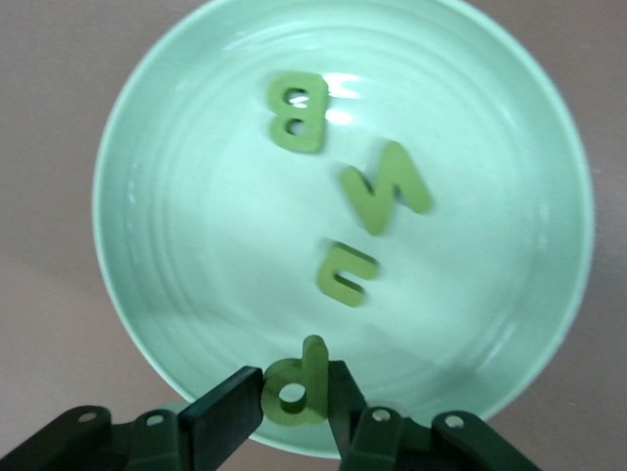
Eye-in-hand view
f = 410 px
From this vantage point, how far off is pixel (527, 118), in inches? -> 5.9 inches
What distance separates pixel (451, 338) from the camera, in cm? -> 18.7 centimeters
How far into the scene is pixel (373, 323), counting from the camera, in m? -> 0.194 meters
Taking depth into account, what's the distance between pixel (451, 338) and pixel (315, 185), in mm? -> 93 millimeters
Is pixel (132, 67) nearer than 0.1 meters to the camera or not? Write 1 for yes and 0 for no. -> 0
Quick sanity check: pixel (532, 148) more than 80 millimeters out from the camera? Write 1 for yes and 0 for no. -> 1
